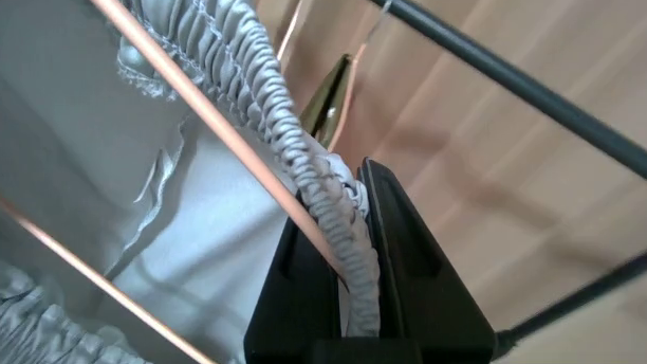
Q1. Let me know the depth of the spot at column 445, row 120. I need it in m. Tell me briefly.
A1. About 0.611 m.

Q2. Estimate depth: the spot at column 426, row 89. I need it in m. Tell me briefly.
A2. I'd say 0.593 m.

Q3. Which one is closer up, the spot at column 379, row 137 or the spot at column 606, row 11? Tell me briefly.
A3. The spot at column 606, row 11 is closest.

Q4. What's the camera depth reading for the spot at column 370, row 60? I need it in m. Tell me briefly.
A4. I'd estimate 0.605 m.

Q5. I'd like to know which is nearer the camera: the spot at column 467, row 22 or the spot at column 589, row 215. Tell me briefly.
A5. The nearer one is the spot at column 467, row 22.

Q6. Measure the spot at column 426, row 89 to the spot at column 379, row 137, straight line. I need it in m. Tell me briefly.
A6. Straight line: 0.129 m.

